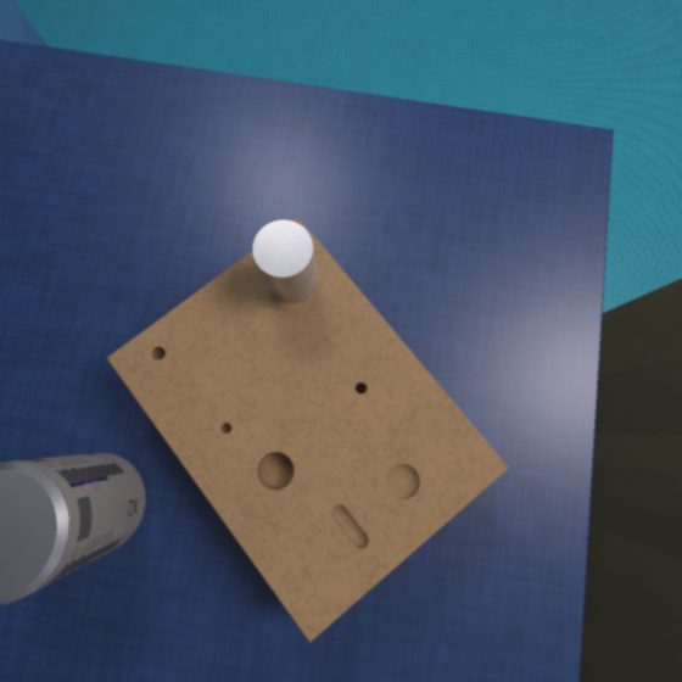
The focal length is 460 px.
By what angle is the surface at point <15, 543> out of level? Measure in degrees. 0
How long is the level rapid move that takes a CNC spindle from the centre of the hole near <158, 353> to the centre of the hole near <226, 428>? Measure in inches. 3
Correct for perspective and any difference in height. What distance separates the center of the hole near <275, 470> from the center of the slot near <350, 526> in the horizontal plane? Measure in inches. 2
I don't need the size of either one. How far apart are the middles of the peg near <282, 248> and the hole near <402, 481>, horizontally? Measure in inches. 6
